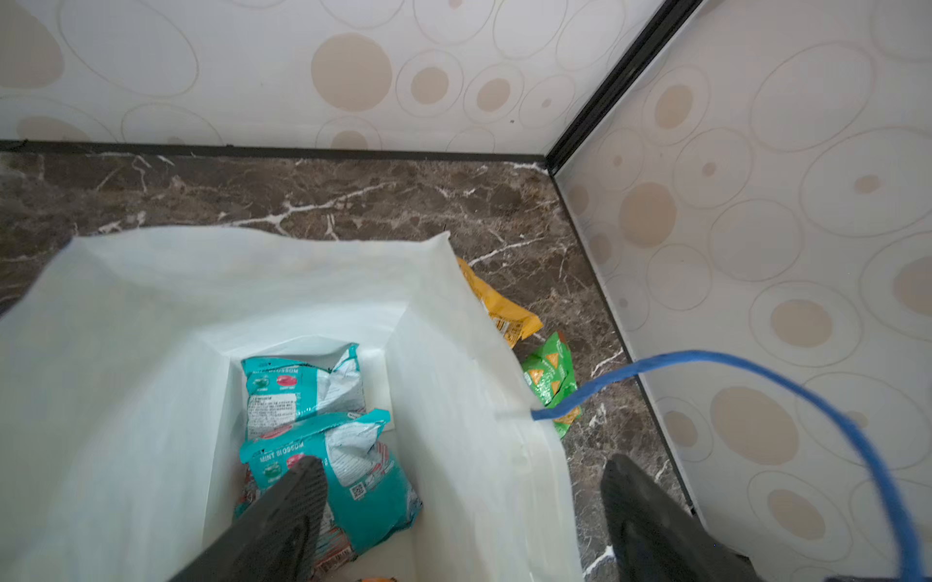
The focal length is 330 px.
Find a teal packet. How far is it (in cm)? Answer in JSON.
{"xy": [374, 502], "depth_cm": 31.3}
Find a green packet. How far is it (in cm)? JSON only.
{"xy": [548, 370], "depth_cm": 41.0}
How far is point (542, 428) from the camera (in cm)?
16.8
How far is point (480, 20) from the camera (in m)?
0.42
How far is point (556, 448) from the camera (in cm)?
16.1
